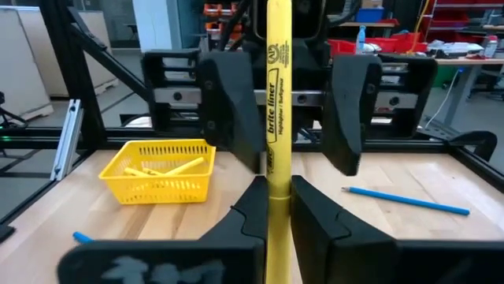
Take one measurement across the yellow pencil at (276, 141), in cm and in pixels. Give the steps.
Real span ≈ 1.0 cm
Endpoints: (266, 141), (291, 142)
Span in pixels = sqrt((291 - 266)^2 + (142 - 141)^2) = 25 px
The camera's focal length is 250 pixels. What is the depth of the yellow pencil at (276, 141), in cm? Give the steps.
Depth = focal length * real span / span in pixels = 250 * 1.0 / 25 = 10.0 cm
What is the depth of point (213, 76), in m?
0.148
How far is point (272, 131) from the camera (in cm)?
10.0
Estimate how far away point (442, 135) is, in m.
0.526
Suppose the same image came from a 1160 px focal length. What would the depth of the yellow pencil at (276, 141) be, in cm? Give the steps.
Depth = focal length * real span / span in pixels = 1160 * 1.0 / 25 = 46.4 cm
